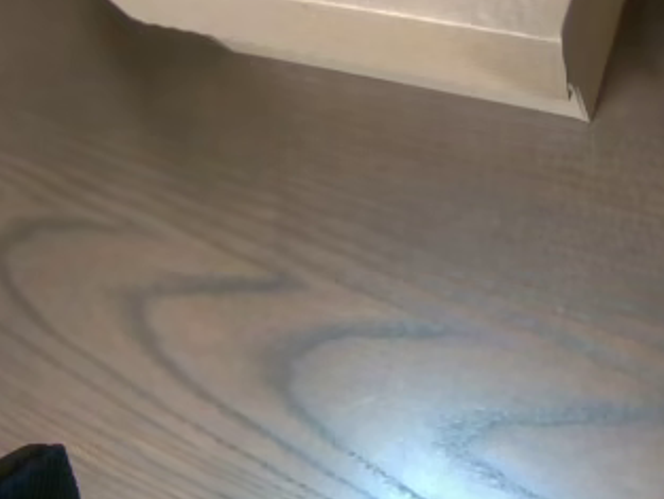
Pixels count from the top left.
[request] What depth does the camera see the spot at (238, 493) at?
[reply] 34.8 centimeters
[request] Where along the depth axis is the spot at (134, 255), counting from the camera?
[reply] 39.0 centimeters
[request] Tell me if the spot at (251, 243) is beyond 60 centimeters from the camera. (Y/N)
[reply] N
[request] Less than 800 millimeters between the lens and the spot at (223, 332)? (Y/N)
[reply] Y
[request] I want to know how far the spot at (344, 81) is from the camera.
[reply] 34.3 centimeters
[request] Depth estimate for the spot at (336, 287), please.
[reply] 33.5 centimeters
